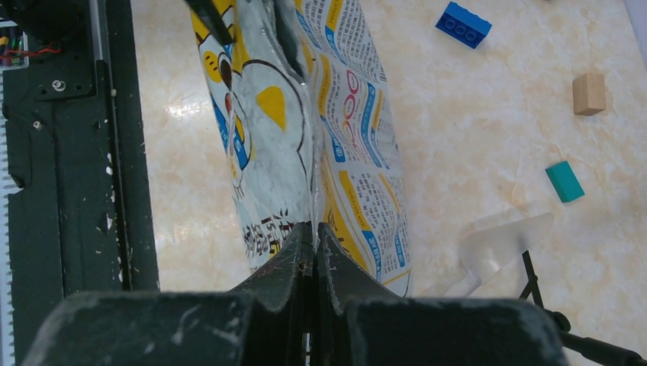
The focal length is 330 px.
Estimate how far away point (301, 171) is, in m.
0.152
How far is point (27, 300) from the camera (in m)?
0.363
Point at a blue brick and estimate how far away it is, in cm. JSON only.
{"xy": [459, 23], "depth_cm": 43.3}
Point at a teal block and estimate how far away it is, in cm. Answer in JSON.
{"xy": [560, 173], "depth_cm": 42.5}
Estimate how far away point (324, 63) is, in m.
0.207
